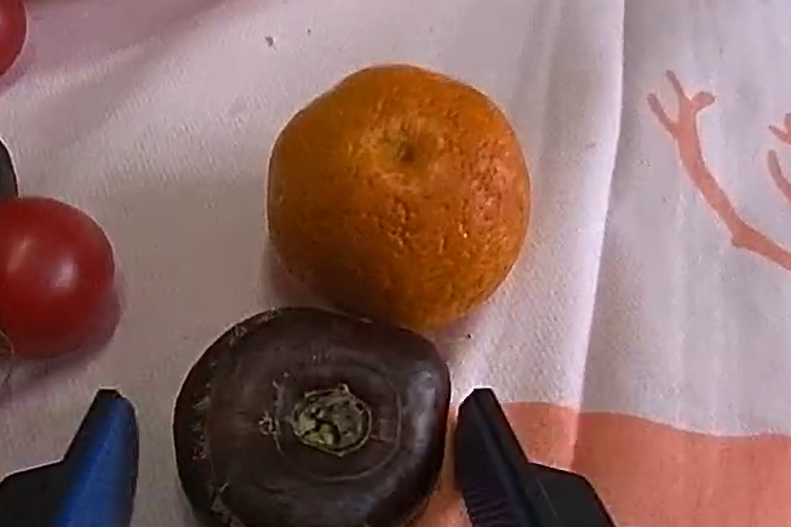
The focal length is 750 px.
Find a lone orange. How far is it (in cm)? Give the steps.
Position in the image: (399, 195)
Endpoints: (270, 155), (527, 234)
Size in the image = √((527 - 270)² + (234 - 155)²) = 269 px
Actual size ≈ 4.5 cm
Distance from the camera = focal length × actual size / size in the image = 750 × 4.5 / 269 = 12.5 cm
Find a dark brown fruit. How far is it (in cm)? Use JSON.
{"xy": [310, 430], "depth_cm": 10.5}
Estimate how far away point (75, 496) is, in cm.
8.8
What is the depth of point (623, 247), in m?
0.147
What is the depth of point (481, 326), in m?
0.135
